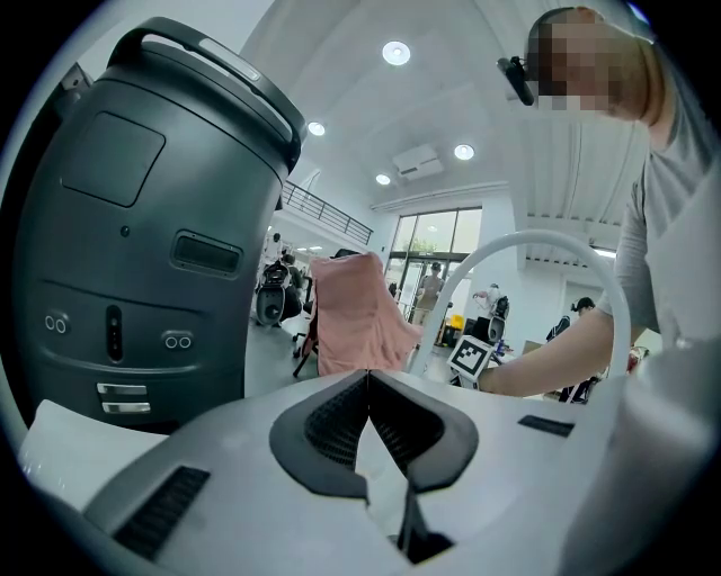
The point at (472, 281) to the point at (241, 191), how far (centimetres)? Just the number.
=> 494.4
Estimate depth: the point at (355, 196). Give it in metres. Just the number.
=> 6.122
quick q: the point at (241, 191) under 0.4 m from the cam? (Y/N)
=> Y
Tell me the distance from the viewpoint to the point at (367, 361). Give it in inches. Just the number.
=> 29.7
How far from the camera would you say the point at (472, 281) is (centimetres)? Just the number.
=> 408.4
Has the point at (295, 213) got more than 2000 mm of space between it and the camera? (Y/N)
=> Y
